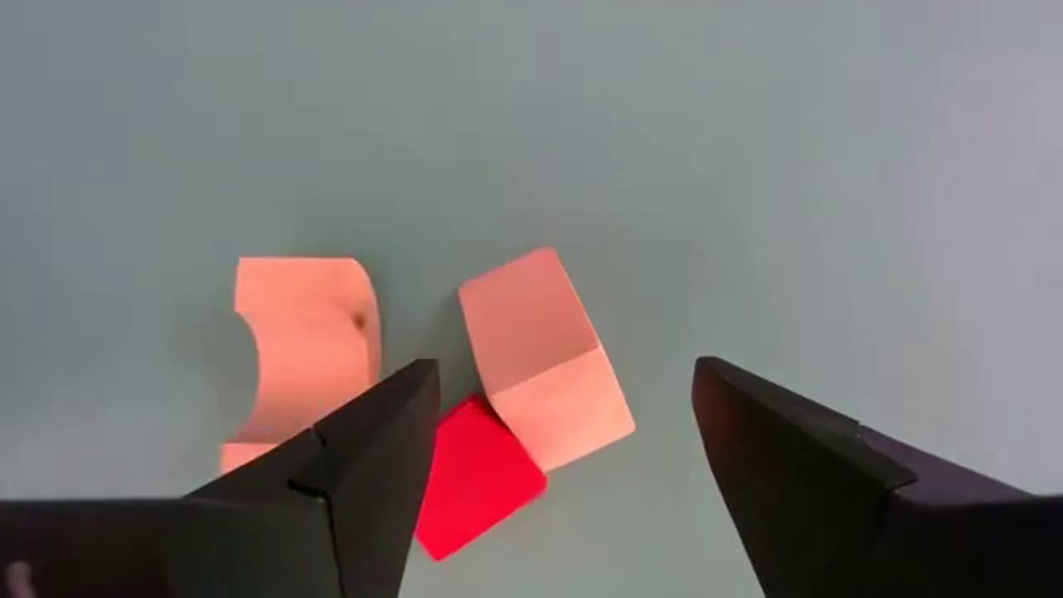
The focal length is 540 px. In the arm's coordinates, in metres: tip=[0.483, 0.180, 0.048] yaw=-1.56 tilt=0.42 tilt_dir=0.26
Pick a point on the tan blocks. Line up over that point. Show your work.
Tan blocks: pixel (543, 356)
Where the gripper would land: (581, 377)
Error right in the image ~ -0.008 m
Error up in the image ~ 0.005 m
Image right, in the arm's axes = (cos(yaw), sin(yaw)) = (cos(-1.56), sin(-1.56)) = (0.011, -1.000)
Image up, in the arm's axes = (-sin(yaw), cos(yaw)) = (1.000, 0.011)
Move = error right * image right + error up * image up = -0.008 * (0.011, -1.000) + 0.005 * (1.000, 0.011) = (0.005, 0.008) m
New position = tip + move = (0.483, 0.180) + (0.005, 0.008) = (0.488, 0.188) m
Distance to move = sqrt(0.005**2 + 0.008**2) = 0.009 m
Lined up before the move (within 0.02 m)? 0.009 < 0.02, so yes
